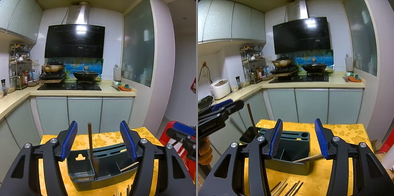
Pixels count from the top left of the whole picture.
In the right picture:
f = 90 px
The depth of the spot at pixel 367,132 is 64.2 cm.
Looking through the camera, the spot at pixel 276,161 is about 22.2 cm away.
The depth of the spot at pixel 353,97 is 83.7 cm.
